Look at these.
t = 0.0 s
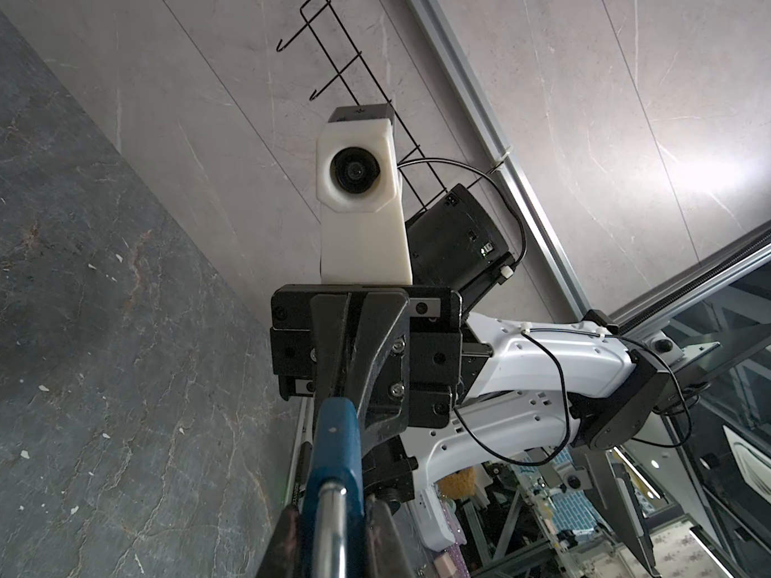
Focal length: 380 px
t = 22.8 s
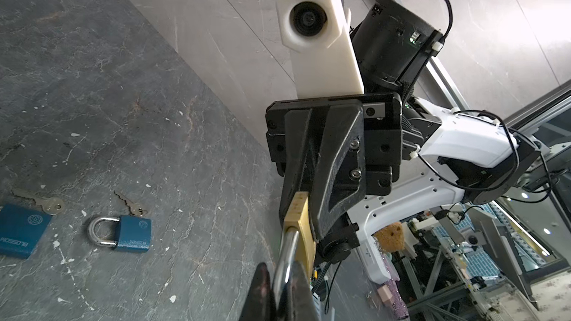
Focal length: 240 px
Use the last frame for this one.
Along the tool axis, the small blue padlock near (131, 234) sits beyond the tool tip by 14.1 centimeters.
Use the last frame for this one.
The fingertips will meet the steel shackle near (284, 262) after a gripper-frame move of 0.2 centimeters right, 1.1 centimeters up and 0.0 centimeters back.
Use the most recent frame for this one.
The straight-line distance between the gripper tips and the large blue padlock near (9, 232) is 25.0 centimeters.
